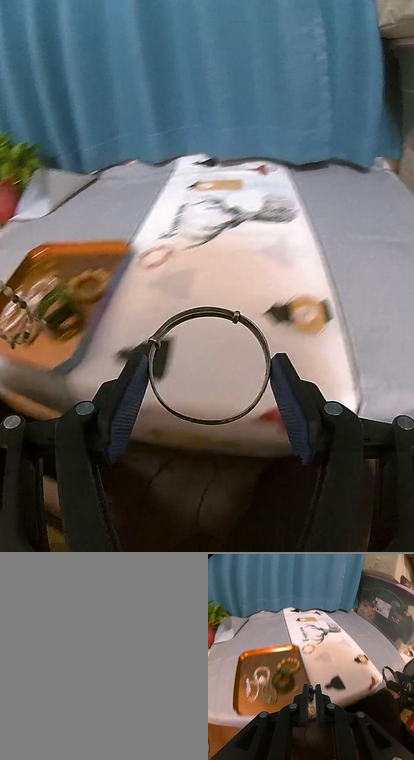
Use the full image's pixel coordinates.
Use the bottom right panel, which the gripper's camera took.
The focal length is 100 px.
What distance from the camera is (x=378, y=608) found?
1.777 ft

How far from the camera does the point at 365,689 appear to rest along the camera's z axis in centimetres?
29.3

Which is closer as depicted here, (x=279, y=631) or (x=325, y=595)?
(x=279, y=631)

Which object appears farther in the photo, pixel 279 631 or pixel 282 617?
pixel 282 617

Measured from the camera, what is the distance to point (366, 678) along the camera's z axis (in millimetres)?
322

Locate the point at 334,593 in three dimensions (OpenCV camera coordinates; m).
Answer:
(0.168, -0.457, 0.585)

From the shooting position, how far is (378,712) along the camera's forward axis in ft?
0.79

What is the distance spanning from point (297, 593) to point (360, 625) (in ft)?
1.67

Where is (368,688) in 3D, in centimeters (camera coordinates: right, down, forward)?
(20.8, 11.1, 29.6)

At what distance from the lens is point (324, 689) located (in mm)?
286

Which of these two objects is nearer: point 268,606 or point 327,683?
point 327,683

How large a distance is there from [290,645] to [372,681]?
0.36 meters

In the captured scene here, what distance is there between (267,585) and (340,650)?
625 millimetres

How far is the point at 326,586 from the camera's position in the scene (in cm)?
55.0

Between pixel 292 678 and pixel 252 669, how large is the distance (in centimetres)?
16.4

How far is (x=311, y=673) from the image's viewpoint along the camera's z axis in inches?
12.61

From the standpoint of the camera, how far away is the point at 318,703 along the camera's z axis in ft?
0.26
